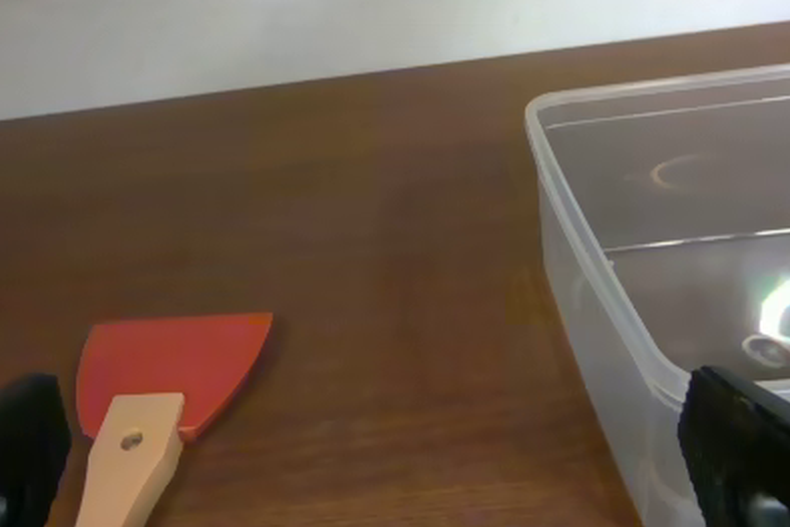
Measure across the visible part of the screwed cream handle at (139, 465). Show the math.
Actual size ≈ 3.6 cm
Opposite edges: (89, 455), (173, 472)
Size in pixels = √((173 - 89)² + (472 - 455)²) = 86 px
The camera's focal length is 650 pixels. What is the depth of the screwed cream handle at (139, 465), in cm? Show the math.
Distance = focal length · actual size / size in pixels = 650 · 3.6 / 86 = 27.2 cm
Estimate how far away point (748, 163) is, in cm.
33.9
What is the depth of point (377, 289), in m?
0.363
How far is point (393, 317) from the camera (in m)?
0.343
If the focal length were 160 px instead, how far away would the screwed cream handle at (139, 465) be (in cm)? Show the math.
Distance = focal length · actual size / size in pixels = 160 · 3.6 / 86 = 6.7 cm
